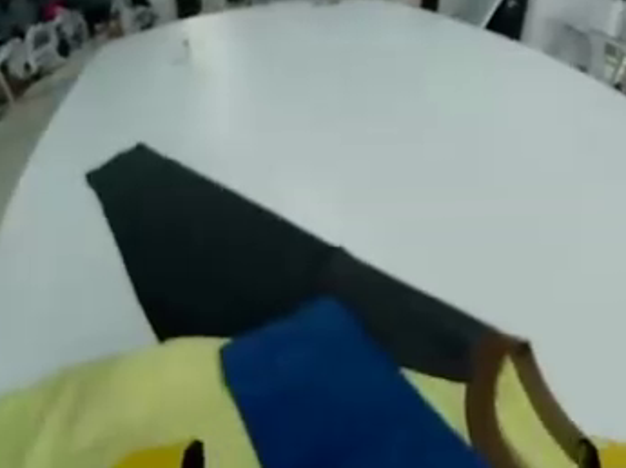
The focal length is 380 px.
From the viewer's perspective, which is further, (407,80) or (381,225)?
(407,80)

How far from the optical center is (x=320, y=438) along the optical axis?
0.18 metres

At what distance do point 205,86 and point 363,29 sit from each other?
19.93 inches

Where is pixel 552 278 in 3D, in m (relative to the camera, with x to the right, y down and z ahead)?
(0.184, 0.032, 0.255)

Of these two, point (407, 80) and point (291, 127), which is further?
point (407, 80)

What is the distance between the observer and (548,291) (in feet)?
0.81

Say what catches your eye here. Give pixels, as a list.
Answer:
- yellow cloth (71, 439)

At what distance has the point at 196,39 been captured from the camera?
0.96 m

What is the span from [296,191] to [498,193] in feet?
0.63

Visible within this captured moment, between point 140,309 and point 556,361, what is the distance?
292 millimetres

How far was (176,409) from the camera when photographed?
0.660ft

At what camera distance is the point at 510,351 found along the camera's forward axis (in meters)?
0.21

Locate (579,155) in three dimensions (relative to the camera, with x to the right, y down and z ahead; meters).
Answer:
(0.336, -0.114, 0.404)

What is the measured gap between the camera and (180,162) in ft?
1.36

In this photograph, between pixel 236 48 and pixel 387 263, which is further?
pixel 236 48

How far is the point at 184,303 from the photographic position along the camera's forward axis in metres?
0.26

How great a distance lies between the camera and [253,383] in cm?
20.9

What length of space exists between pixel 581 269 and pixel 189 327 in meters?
0.31
